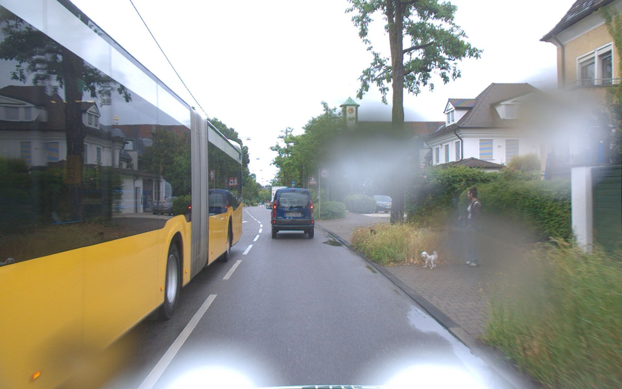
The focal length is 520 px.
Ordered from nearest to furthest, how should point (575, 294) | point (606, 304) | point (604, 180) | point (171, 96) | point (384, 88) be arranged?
point (606, 304) → point (575, 294) → point (171, 96) → point (604, 180) → point (384, 88)

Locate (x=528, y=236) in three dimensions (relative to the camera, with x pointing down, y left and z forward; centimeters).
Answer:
(106, -530, 1303)

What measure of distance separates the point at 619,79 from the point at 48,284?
820 inches

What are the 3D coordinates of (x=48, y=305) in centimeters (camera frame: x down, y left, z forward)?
(65, 160, 311)

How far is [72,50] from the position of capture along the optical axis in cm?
353

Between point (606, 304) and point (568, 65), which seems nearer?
point (606, 304)

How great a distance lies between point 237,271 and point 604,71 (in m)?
16.9

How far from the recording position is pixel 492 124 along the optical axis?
38.8 m

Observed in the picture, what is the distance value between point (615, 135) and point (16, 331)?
1855cm

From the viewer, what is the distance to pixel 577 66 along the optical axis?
21676mm

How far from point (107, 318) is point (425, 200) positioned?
21869 mm

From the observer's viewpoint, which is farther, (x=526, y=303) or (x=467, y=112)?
(x=467, y=112)

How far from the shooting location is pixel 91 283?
380 centimetres

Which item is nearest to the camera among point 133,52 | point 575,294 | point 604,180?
point 575,294

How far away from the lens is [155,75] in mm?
5498

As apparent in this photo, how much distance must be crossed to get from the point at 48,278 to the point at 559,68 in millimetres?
24078

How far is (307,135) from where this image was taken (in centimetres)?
4094

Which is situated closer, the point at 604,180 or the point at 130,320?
the point at 130,320

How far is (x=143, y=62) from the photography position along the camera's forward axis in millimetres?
5187

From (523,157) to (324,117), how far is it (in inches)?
548

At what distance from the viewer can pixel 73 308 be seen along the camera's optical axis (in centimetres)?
349

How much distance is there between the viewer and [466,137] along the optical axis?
38961 millimetres

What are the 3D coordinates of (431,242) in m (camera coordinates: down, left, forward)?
(1.09, -2.57, 11.67)
